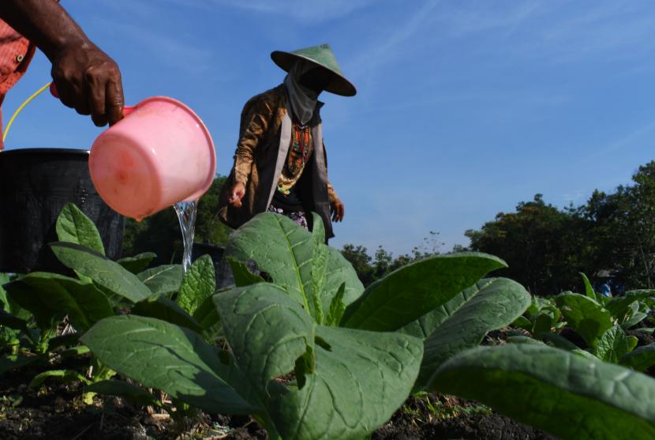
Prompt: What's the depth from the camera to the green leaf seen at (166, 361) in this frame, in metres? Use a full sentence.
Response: The distance from the camera to the green leaf seen at (166, 361) is 1.056 metres.

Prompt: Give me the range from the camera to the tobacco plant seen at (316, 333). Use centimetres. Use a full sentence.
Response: From where the picture was taken, the tobacco plant seen at (316, 333) is about 103.1 centimetres away.

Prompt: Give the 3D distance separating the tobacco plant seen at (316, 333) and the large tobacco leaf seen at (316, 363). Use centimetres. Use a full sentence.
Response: The actual distance between the tobacco plant seen at (316, 333) and the large tobacco leaf seen at (316, 363) is close to 5.7 centimetres.

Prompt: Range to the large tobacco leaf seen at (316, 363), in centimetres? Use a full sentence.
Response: The z-distance from the camera to the large tobacco leaf seen at (316, 363) is 98.0 centimetres.

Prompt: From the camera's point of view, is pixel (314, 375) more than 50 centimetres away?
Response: yes

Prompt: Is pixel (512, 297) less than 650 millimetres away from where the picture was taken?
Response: no

